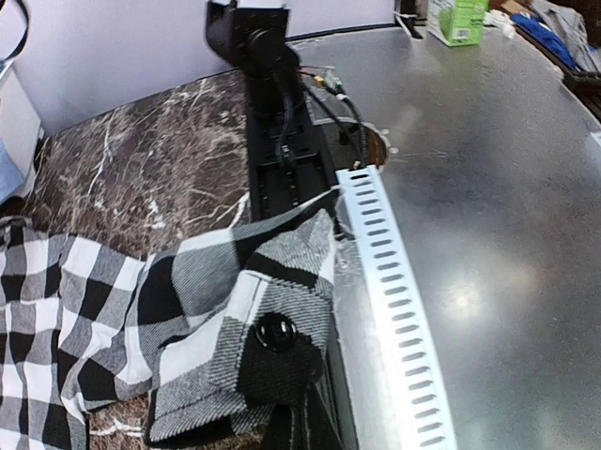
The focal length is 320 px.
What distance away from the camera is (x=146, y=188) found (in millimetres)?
350

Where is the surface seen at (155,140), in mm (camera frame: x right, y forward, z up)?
(-186, 400, 116)

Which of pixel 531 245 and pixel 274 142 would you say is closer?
pixel 531 245

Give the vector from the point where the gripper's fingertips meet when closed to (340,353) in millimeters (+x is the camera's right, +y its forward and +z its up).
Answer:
(33, 130, -40)

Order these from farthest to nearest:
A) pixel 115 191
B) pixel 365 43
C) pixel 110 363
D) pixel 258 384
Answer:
pixel 365 43 > pixel 115 191 > pixel 110 363 > pixel 258 384

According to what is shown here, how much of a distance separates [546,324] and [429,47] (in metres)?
0.436

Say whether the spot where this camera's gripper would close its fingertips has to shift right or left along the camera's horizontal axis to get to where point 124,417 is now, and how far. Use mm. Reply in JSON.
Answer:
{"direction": "left", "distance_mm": 144}

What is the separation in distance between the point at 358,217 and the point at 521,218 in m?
0.162

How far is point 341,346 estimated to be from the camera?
0.738ft

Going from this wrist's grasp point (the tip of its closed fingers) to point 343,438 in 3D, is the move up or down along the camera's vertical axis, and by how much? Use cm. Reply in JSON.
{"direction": "down", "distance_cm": 9.2}

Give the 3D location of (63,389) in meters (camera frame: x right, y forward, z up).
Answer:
(-0.193, 0.199, -0.138)

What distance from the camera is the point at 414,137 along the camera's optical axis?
0.325 metres

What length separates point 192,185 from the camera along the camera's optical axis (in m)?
0.339

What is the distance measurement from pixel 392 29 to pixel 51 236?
614 mm

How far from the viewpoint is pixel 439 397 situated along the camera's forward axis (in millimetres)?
190

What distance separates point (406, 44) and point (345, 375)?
0.486 m

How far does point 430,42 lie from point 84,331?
614mm

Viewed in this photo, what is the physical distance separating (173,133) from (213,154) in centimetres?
8.7

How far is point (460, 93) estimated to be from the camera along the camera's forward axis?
36.0 cm

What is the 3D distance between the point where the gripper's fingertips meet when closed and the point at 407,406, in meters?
0.146

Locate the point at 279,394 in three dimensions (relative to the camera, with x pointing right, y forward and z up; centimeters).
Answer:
(-0.3, 7.7, -4.4)

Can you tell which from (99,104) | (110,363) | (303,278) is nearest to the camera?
(303,278)

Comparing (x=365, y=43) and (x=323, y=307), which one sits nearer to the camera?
(x=323, y=307)

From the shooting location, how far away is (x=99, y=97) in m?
0.531

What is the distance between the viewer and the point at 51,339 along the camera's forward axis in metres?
0.244

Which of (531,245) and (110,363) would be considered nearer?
(110,363)

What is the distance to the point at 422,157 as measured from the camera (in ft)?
1.013
